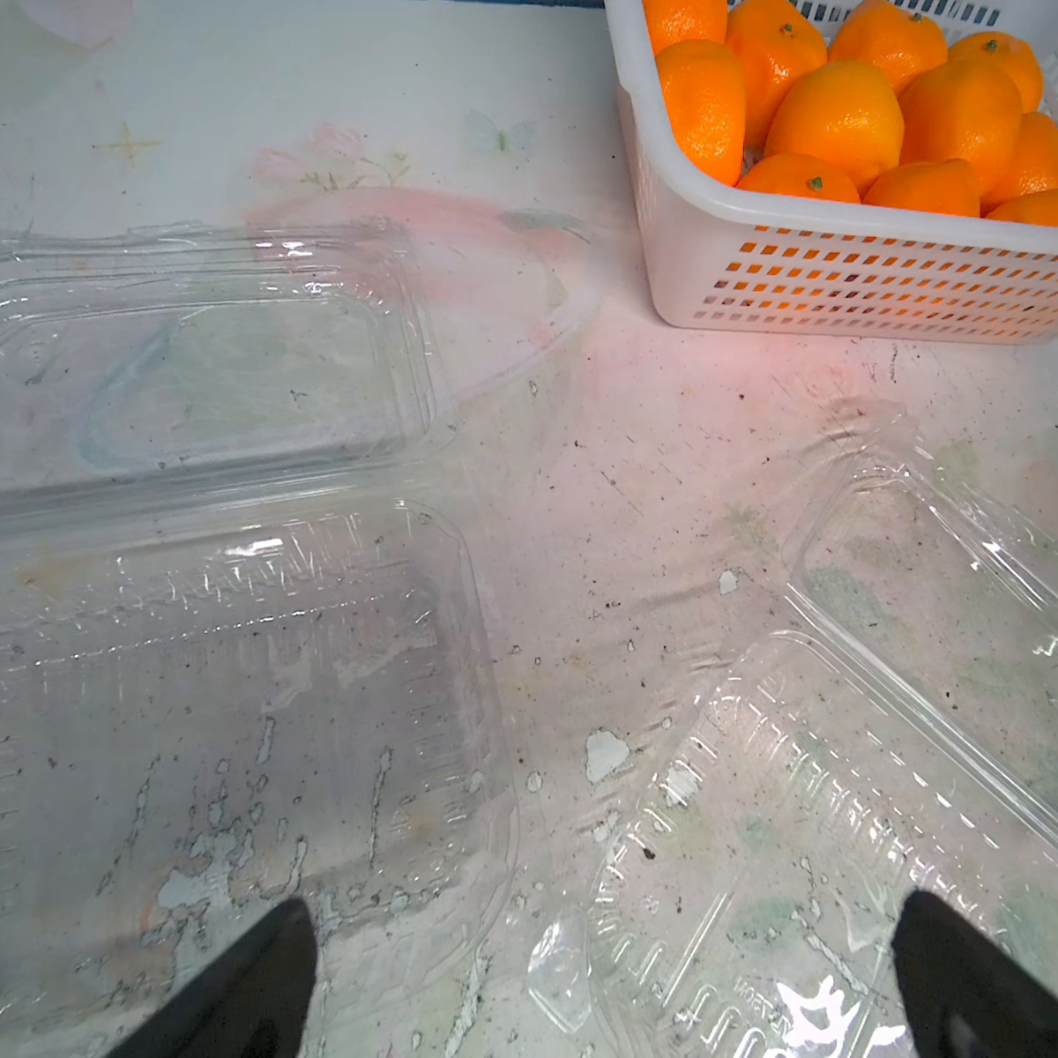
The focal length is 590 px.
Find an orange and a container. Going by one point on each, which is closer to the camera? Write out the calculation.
Orange: pixel (839, 115), depth ≈ 30.6 cm
Container: pixel (140, 692), depth ≈ 22.6 cm
Compare the depths: 22.6 < 30.6
Closer to the camera: container
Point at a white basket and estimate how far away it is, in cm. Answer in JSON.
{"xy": [757, 262], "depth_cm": 27.1}
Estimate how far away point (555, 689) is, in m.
0.259
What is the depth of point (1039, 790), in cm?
29.3
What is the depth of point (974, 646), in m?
0.312
